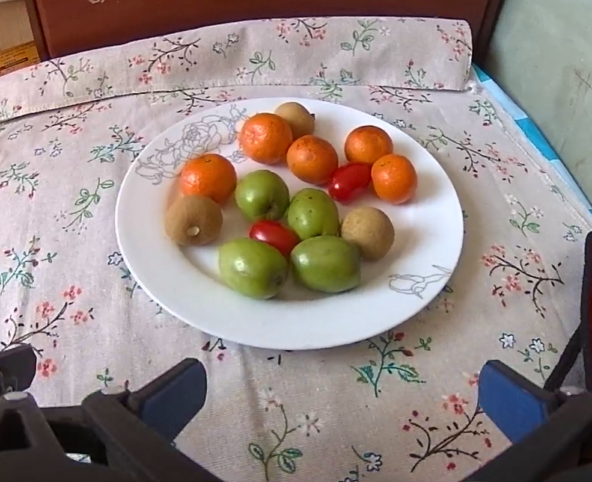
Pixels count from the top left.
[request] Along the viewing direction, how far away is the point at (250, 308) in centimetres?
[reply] About 21.3 cm
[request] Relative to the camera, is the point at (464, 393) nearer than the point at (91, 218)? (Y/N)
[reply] Y
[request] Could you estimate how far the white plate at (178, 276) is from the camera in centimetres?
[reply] About 22.1 cm
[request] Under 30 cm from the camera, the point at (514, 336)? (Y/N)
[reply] Y
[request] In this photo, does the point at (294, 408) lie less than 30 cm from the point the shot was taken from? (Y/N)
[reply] Y
